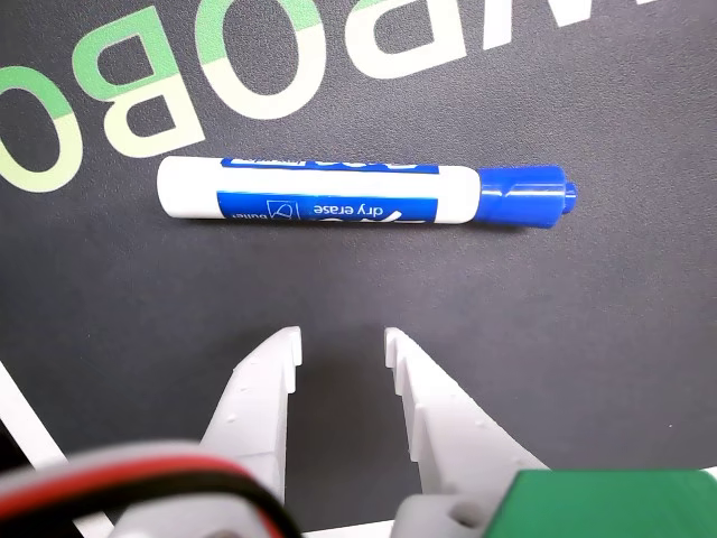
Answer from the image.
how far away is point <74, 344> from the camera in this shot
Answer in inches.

I'd say 5.9 inches.

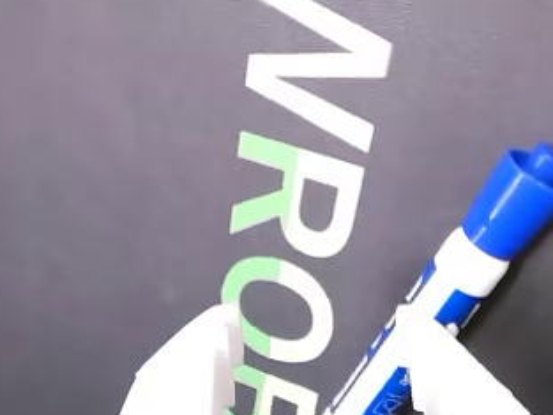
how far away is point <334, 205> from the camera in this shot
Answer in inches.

I'd say 6.9 inches.

